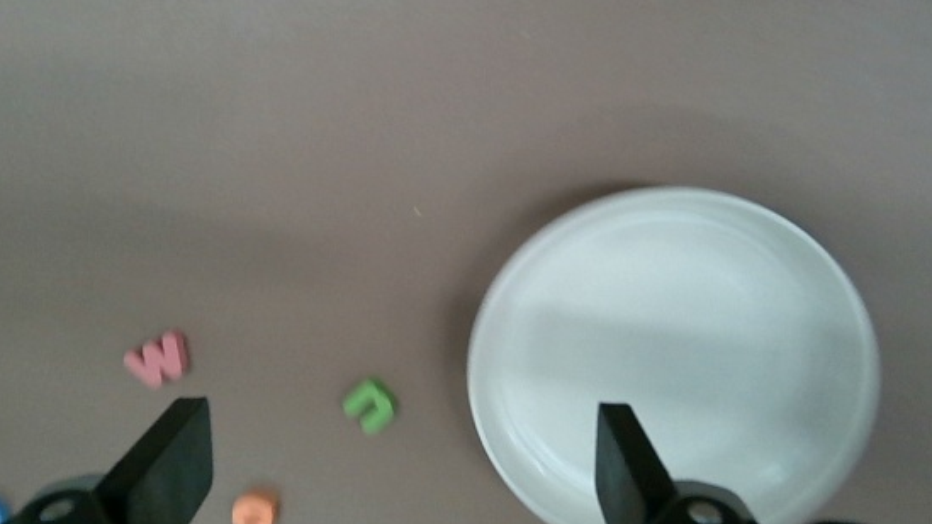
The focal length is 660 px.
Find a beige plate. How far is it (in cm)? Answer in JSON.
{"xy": [676, 353], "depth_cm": 34.5}
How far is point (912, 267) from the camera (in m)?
0.330
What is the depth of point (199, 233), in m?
0.363
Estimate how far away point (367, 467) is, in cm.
37.9
